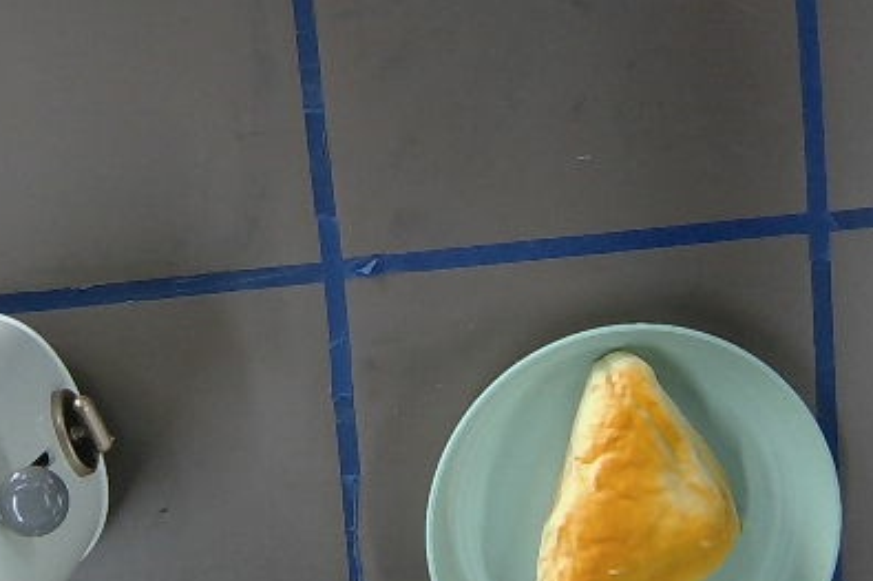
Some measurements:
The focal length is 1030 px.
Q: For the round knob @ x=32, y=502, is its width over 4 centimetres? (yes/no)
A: no
